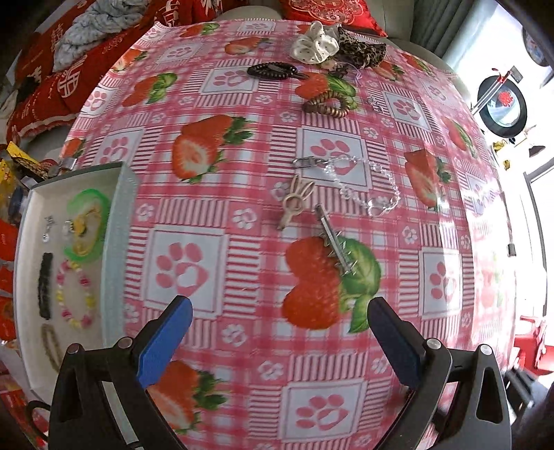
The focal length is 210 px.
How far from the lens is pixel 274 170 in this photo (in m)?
0.187

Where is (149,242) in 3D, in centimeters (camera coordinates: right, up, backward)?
(-11.4, -0.5, -16.3)

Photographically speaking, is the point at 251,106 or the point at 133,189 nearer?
the point at 133,189

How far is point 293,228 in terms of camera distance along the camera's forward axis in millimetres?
175

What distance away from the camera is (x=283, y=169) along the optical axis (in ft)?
0.618

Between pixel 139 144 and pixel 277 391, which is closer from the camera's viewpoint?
pixel 277 391

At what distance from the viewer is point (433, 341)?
0.063 metres

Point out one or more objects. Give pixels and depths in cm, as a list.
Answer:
- strewn worktop [346, 381]: 14.5 cm
- tray [118, 242]: 14.3 cm

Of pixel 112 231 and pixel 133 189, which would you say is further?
pixel 133 189

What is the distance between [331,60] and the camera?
23.5 cm

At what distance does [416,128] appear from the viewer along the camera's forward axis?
223 mm

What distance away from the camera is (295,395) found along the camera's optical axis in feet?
0.461

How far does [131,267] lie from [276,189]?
0.149 metres

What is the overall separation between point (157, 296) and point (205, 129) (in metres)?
0.170

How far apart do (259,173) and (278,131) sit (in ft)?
0.181

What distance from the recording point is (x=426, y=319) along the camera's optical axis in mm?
162

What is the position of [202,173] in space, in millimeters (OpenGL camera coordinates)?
(-71, 58, -182)

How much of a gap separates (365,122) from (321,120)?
0.058 m
